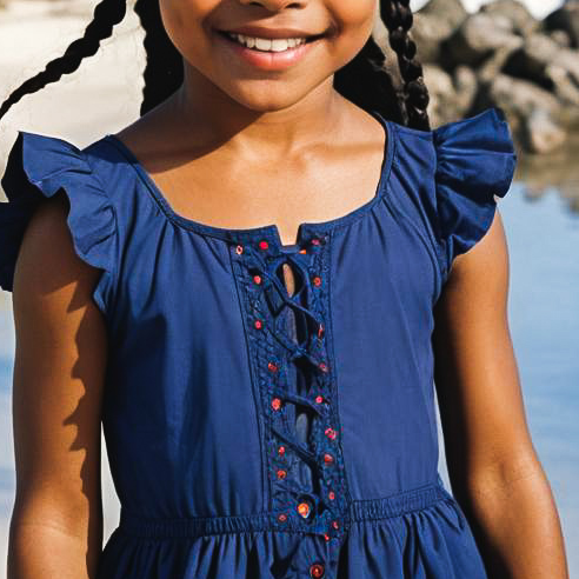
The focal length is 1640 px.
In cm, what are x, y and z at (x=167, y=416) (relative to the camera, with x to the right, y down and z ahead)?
(-13, 13, 171)

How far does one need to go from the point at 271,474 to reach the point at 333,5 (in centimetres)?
49

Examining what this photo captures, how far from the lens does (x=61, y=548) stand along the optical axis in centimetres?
170

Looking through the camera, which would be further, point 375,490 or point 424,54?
point 424,54

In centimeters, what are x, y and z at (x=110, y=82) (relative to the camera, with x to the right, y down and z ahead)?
(-121, -140, 1106)

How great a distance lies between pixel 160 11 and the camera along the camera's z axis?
1.82m

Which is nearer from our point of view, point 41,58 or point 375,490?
point 375,490

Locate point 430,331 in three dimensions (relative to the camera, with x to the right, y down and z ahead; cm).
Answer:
(16, 5, 183)

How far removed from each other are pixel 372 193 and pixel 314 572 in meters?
0.42

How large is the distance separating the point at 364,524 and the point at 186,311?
0.29m

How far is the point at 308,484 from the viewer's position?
171cm

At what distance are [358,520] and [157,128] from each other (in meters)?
0.49

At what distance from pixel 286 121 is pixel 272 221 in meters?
0.12

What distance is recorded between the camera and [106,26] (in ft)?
6.44

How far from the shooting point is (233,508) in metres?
1.70

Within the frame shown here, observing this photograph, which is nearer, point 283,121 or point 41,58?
point 283,121

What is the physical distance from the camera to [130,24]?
11.9 m

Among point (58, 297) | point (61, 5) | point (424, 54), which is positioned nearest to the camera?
point (58, 297)

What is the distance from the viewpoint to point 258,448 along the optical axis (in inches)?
67.1

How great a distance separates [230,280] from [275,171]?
154 mm

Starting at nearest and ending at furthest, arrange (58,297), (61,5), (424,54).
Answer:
1. (58,297)
2. (424,54)
3. (61,5)

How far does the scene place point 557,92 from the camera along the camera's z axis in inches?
430

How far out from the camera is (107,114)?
32.4ft
